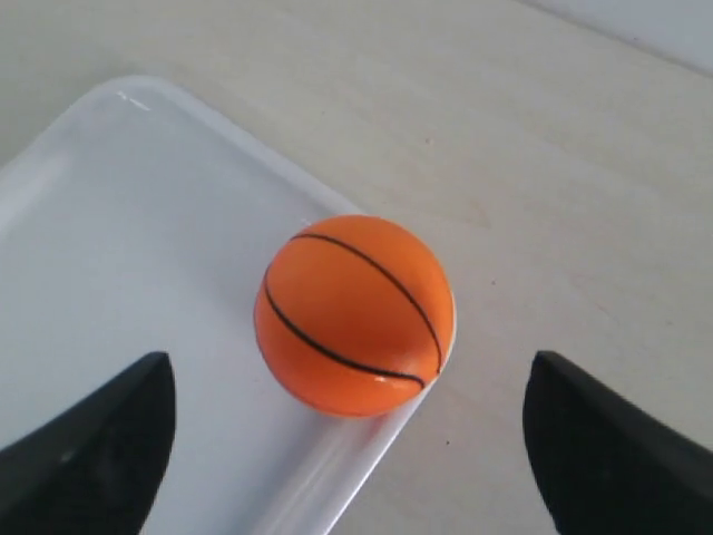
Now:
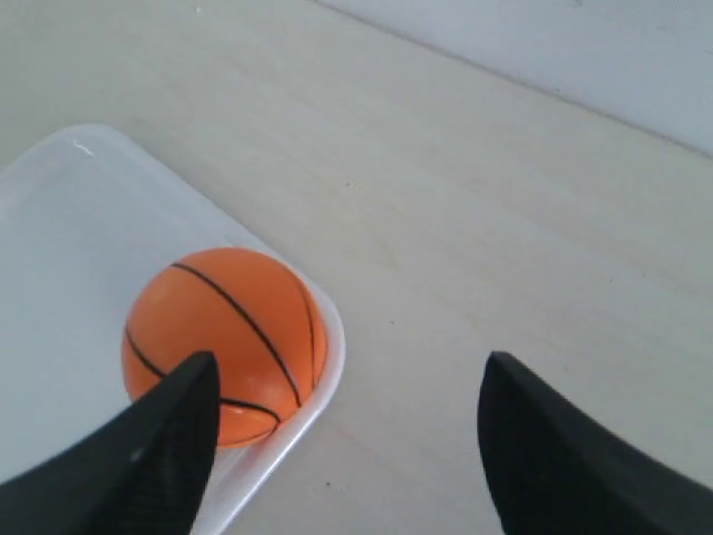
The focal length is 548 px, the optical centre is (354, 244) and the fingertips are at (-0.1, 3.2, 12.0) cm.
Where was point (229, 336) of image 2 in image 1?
[387, 307]
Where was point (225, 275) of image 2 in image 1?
[371, 246]
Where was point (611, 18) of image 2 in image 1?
out of view
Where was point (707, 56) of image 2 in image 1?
out of view
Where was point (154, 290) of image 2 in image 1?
[295, 259]
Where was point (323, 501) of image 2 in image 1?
[442, 458]
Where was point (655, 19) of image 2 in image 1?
out of view
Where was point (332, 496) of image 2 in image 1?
[450, 454]
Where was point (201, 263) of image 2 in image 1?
[340, 233]
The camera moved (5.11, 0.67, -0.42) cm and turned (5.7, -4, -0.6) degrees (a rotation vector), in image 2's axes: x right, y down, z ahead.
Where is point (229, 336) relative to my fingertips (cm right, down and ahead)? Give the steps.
Match in image 1: (387, 307)
Lens distortion: small
With the camera's turn undone = (387, 307) rotated by (-5.7, 4, 0.6) degrees = (426, 364)
Shift in x = 426 − 229 = 197 px
Pixels from centre = 426 − 354 = 72 px
Depth = (focal length × move right − pixels from centre × move ahead) / shift = (548 × 5.11 − 72 × (-0.42)) / 197 = (2800.28 − (-30.24)) / 197 = 2830.52 / 197 = 14.4 cm
Right of the camera = (x − centre x) × depth / focal length = (229 − 354) × 14.4 / 548 = -3.3 cm
Down from the camera = (y − centre y) × depth / focal length = (336 − 244) × 14.4 / 548 = 2.4 cm
Offset = (right, down, depth) − fingertips = (-3.3, 2.4, 14.4) − (-0.1, 3.2, 12.0) = (-3.2, -0.8, 2.4) cm
Between the fingers? no
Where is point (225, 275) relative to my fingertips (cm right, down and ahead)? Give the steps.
Match in image 1: (371, 246)
Lens distortion: small
With the camera's turn undone = (371, 246) rotated by (-5.7, 4, 0.6) degrees = (409, 301)
Shift in x = 409 − 225 = 184 px
Pixels from centre = 409 − 354 = 55 px
Depth = (focal length × move right − pixels from centre × move ahead) / shift = (548 × 5.11 − 55 × (-0.42)) / 184 = (2800.28 − (-23.1)) / 184 = 2823.38 / 184 = 15.3 cm
Right of the camera = (x − centre x) × depth / focal length = (225 − 354) × 15.3 / 548 = -3.6 cm
Down from the camera = (y − centre y) × depth / focal length = (275 − 244) × 15.3 / 548 = 0.9 cm
Offset = (right, down, depth) − fingertips = (-3.6, 0.9, 15.3) − (-0.1, 3.2, 12.0) = (-3.5, -2.3, 3.3) cm
Between the fingers? no
